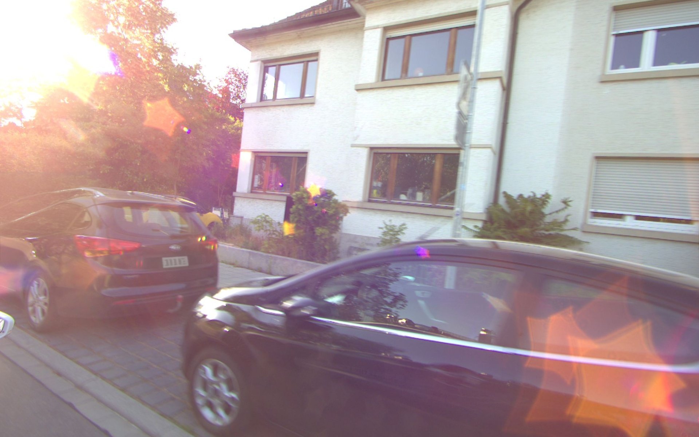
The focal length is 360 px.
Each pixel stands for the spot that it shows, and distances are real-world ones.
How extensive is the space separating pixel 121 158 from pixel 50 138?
319cm

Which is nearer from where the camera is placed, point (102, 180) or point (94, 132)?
point (94, 132)

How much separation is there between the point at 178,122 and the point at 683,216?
637 inches

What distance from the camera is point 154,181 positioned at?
15889mm

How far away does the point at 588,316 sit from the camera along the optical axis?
256cm

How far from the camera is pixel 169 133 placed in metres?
14.5

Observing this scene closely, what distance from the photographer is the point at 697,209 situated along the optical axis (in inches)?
268

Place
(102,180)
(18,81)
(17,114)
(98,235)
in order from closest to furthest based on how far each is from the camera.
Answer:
1. (98,235)
2. (102,180)
3. (17,114)
4. (18,81)

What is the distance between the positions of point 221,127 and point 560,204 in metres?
14.3

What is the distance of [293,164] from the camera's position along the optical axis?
38.1 ft

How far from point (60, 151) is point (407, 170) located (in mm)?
12343

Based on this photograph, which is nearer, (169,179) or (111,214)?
(111,214)

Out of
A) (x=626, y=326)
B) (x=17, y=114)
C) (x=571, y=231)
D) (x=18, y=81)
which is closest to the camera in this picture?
(x=626, y=326)

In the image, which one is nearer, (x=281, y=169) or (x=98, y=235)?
(x=98, y=235)

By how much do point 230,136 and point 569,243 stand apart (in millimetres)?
14670

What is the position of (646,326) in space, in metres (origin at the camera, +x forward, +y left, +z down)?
(2.11, -1.73, 0.56)

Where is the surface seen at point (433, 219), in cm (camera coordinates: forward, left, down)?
(843, -194, -19)

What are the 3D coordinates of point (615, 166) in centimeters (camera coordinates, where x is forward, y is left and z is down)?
(745, -548, -123)

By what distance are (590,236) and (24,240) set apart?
9.22m

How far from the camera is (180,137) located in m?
14.9

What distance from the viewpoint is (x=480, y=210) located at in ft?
26.0

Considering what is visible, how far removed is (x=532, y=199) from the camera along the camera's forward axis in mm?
7609

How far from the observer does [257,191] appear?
40.5 feet
